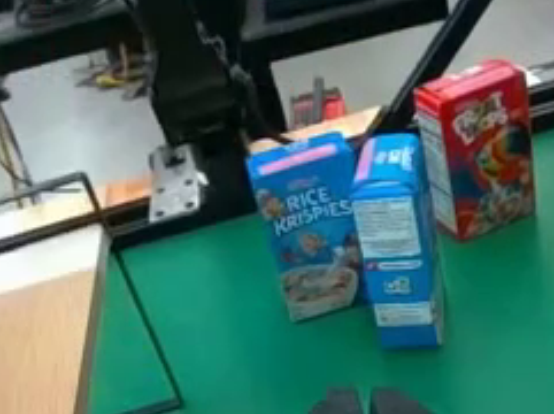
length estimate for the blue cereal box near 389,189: 139 mm.
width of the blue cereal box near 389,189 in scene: 47 mm.
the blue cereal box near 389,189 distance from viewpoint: 440 mm.
